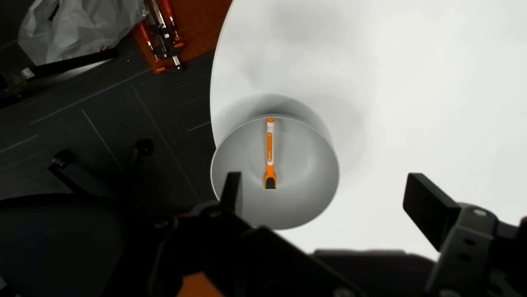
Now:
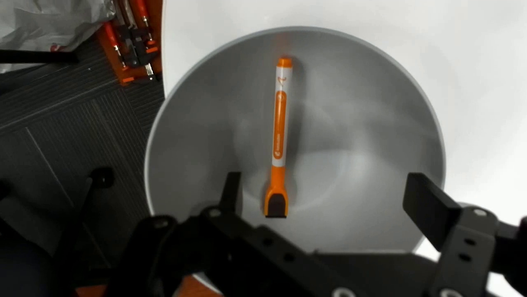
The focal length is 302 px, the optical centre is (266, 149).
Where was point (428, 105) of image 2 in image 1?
[332, 145]
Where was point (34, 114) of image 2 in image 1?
[87, 98]
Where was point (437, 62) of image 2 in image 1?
[351, 112]
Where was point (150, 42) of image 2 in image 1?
[177, 38]
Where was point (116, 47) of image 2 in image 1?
[149, 43]
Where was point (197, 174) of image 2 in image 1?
[232, 171]
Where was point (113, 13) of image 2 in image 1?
[144, 15]
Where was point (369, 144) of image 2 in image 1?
[317, 153]
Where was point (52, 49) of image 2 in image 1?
[100, 49]
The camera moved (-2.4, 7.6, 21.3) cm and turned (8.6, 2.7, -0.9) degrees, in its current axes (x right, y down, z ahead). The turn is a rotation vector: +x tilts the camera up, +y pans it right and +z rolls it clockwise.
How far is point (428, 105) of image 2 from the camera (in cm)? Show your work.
Match in image 1: (332, 145)
Lens distortion: small
Corrected for the turn = (332, 145) rotated by (-8.6, -2.7, 0.9) degrees = (317, 191)
Parallax in x = 317 - 428 = -111 px
Pixels from centre = 317 - 266 = 51 px
Depth = (focal length × move right - pixels from centre × move ahead) / parallax = (302 × (-2.4) - 51 × 21.3) / (-111) = (-724.8 - 1086.3) / (-111) = -1811.1 / (-111) = 16.3 cm
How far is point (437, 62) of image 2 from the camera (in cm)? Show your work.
Match in image 1: (351, 112)
Lens distortion: small
Corrected for the turn = (351, 112) rotated by (-8.6, -2.7, 0.9) degrees = (336, 159)
Parallax in x = 336 - 437 = -101 px
Pixels from centre = 336 - 266 = 70 px
Depth = (focal length × move right - pixels from centre × move ahead) / parallax = (302 × (-2.4) - 70 × 21.3) / (-101) = (-724.8 - 1491) / (-101) = -2215.8 / (-101) = 21.9 cm
